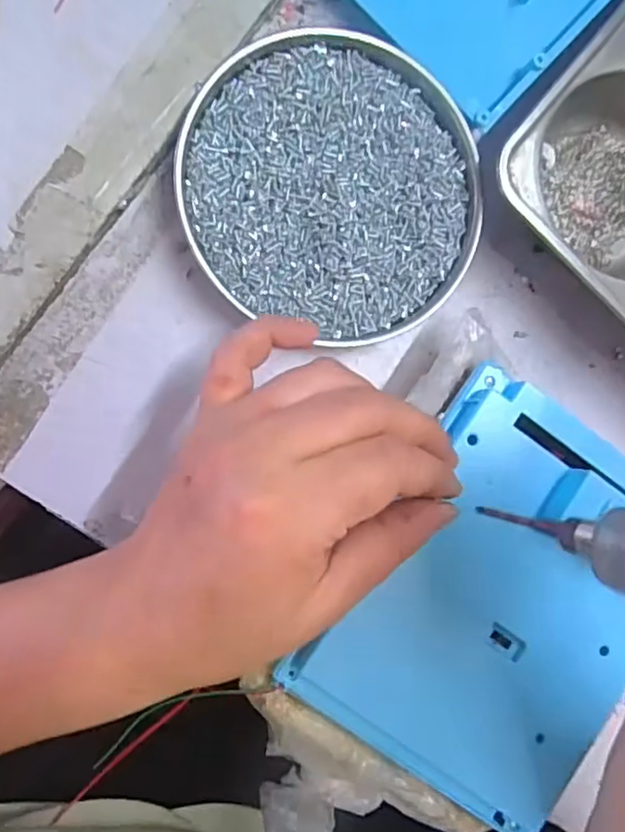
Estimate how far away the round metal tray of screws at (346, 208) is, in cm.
27.7
